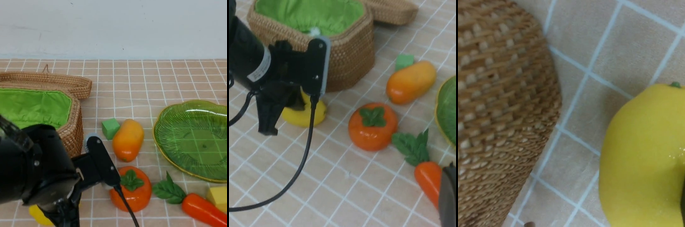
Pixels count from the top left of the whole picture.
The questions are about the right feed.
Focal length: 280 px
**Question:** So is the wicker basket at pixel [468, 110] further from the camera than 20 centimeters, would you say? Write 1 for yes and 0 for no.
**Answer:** 0

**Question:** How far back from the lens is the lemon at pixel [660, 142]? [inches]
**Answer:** 4.2 inches

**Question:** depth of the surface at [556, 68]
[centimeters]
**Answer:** 19.5 centimeters

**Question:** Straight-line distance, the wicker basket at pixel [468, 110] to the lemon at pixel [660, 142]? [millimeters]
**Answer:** 75 millimeters

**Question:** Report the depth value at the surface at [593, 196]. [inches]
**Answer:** 8.0 inches

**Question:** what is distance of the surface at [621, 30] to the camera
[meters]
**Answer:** 0.172 meters

